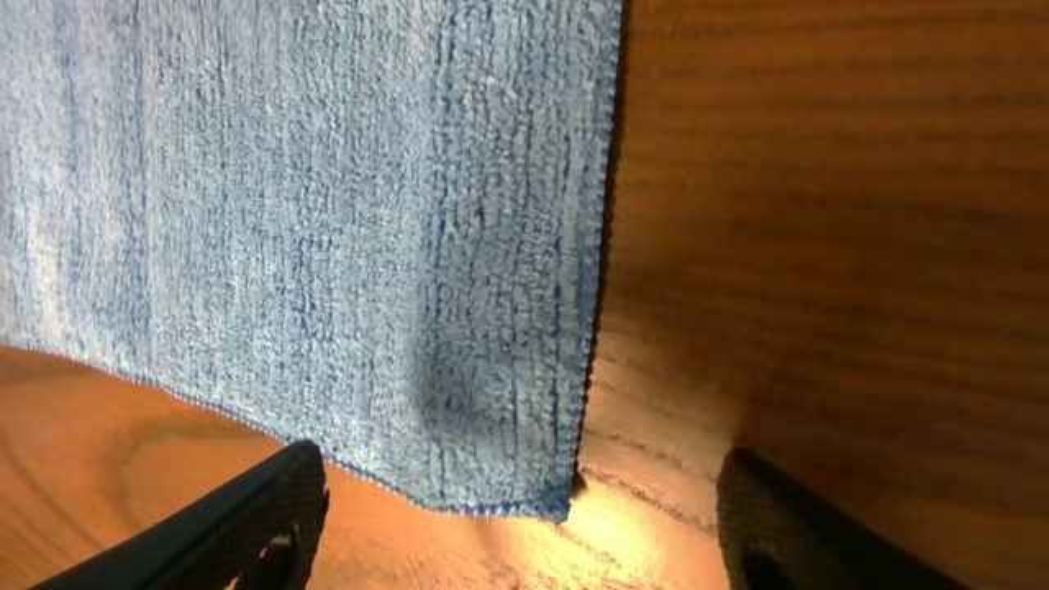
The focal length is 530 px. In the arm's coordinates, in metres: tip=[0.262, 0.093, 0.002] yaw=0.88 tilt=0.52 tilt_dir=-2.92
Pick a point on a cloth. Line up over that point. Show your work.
Cloth: at (304, 169)
Where the gripper would land: (548, 457)
Error right in the picture ≈ -0.066 m
Error up in the picture ≈ 0.060 m
Picture right, in the arm's axes = (cos(yaw), sin(yaw)) = (cos(0.88), sin(0.88)) = (0.637, 0.771)
Picture up, in the arm's axes = (-sin(yaw), cos(yaw)) = (-0.771, 0.637)
Move = error right * picture right + error up * picture up = -0.066 * (0.637, 0.771) + 0.060 * (-0.771, 0.637) = (-0.088, -0.013) m
New position = tip + move = (0.262, 0.093) + (-0.088, -0.013) = (0.174, 0.080) m
Length of the move = sqrt((-0.088)^2 + (-0.013)^2) = 0.089 m
Lined up before the move (within 0.02 m)? 0.089 >= 0.02, so no
